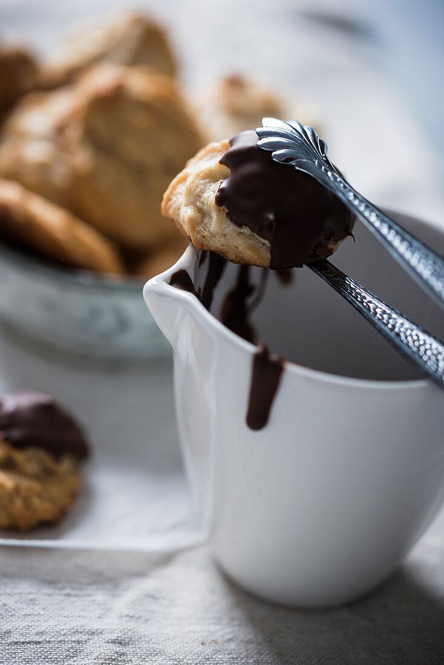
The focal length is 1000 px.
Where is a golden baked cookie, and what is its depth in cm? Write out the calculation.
Location: (255, 207)
Edges: (172, 181), (352, 236)
Size in pixels = sqrt((352 - 172)^2 + (236 - 181)^2) = 188 px
Actual size: about 4.8 cm
Depth = focal length * actual size / size in pixels = 1000 * 4.8 / 188 = 25.5 cm
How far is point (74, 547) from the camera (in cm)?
32.1
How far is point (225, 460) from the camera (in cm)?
27.4
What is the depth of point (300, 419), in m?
0.251
